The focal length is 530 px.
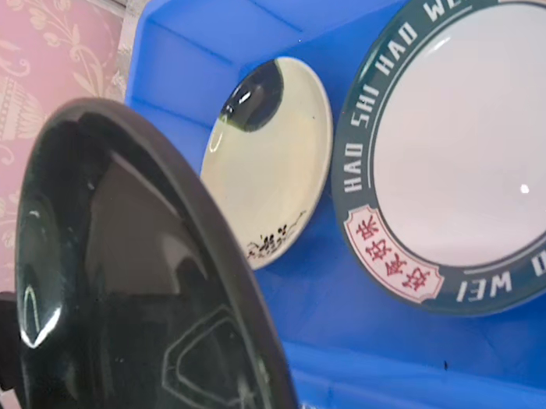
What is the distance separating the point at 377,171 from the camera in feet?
1.02

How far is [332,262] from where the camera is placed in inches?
13.35

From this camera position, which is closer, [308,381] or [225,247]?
[225,247]

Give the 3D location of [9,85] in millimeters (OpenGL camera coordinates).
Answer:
(-350, 149, -738)

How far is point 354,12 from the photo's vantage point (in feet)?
1.19

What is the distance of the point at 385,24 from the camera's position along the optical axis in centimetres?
34.7

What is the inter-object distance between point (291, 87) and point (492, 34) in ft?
0.51

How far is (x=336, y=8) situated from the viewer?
0.36 metres

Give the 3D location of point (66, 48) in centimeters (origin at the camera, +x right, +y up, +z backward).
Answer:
(-29.2, 20.9, -78.3)

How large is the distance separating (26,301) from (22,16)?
2.199 ft

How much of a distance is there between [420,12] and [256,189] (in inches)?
6.69

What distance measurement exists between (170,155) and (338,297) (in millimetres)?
241

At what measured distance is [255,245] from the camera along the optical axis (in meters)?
0.39

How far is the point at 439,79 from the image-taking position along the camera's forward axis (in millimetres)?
291

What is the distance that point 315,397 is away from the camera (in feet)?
0.67

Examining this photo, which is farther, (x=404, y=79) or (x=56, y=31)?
(x=56, y=31)

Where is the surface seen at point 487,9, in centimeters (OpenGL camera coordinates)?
(11.5, 9.7, -27.7)

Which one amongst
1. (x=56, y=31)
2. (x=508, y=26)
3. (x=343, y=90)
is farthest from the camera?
(x=56, y=31)

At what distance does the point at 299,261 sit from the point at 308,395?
0.16 m

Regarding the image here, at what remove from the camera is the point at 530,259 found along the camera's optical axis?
0.735 feet

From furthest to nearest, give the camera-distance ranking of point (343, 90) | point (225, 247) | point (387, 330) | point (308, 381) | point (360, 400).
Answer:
point (343, 90) → point (387, 330) → point (308, 381) → point (360, 400) → point (225, 247)

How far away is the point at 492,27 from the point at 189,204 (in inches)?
9.31

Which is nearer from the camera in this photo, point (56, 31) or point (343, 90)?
point (343, 90)
